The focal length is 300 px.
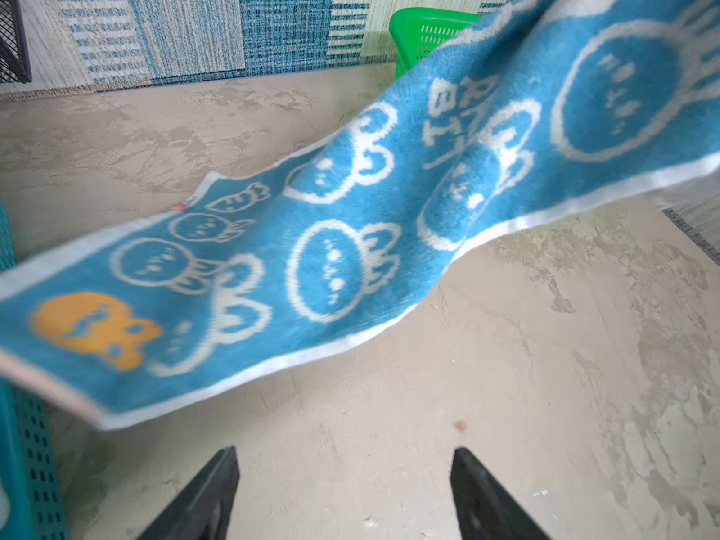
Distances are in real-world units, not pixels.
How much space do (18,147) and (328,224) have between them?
0.377m

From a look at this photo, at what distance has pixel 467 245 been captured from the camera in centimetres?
15.0

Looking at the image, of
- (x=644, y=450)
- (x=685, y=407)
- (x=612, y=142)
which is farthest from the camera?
(x=685, y=407)

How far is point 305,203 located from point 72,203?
285 mm

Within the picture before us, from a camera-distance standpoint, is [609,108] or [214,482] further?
[609,108]

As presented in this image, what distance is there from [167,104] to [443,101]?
37.0 centimetres

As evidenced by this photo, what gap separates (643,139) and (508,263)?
26.1cm

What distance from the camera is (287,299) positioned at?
15.1 centimetres

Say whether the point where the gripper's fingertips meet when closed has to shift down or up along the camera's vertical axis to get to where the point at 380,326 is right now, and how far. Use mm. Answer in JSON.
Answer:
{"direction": "up", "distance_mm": 22}

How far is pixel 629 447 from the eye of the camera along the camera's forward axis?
30.8cm

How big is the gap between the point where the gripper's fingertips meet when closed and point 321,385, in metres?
0.175

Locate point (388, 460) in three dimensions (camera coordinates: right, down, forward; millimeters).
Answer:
(22, 143, 249)

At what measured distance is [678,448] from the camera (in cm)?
32.1

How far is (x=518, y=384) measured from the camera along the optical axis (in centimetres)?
30.9

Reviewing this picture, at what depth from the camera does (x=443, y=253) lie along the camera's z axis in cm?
14.2

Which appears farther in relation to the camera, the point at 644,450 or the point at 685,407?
the point at 685,407

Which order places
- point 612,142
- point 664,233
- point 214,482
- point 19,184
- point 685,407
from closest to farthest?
point 214,482 → point 612,142 → point 19,184 → point 685,407 → point 664,233

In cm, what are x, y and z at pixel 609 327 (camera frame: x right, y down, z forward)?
(29.3, 6.3, 37.3)

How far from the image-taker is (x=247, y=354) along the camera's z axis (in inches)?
5.69

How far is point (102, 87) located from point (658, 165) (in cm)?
54.8

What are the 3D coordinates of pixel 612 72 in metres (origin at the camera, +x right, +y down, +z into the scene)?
(0.112, -0.082, 0.137)

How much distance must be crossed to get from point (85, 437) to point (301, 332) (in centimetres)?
19.0

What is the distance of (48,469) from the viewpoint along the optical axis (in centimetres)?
17.9

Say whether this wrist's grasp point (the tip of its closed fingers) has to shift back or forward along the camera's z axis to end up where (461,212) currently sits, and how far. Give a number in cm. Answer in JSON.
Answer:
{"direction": "forward", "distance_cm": 4.4}

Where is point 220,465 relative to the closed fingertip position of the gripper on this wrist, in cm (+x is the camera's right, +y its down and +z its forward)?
(-3.2, 0.1, -1.5)

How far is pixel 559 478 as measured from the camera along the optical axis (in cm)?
27.8

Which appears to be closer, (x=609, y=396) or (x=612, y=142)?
(x=612, y=142)
